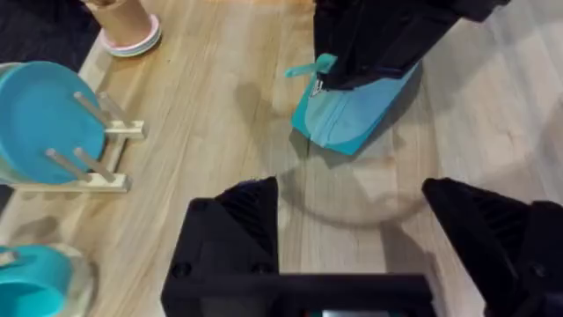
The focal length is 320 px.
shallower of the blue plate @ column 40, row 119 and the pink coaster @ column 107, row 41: blue plate
